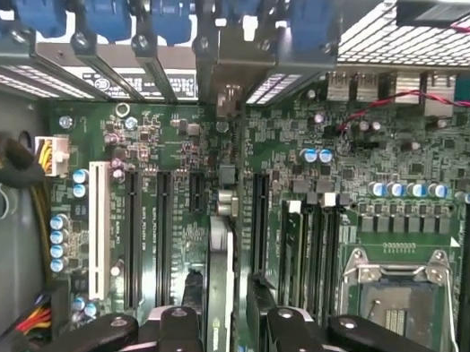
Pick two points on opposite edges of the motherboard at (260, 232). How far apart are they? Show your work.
True size ~ 26.8 cm
Endpoints: (56, 249), (464, 217)
Size in pixels = sqrt((464 - 56)**2 + (249 - 217)**2) = 409 px
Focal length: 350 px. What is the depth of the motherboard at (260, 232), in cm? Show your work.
Distance from the camera = focal length * true size / size in pixels = 350 * 26.8 / 409 = 22.9 cm
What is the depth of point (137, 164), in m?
0.227
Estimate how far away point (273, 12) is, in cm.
11.1
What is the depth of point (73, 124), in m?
0.223
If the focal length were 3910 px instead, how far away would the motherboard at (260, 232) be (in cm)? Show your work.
Distance from the camera = focal length * true size / size in pixels = 3910 * 26.8 / 409 = 256.2 cm
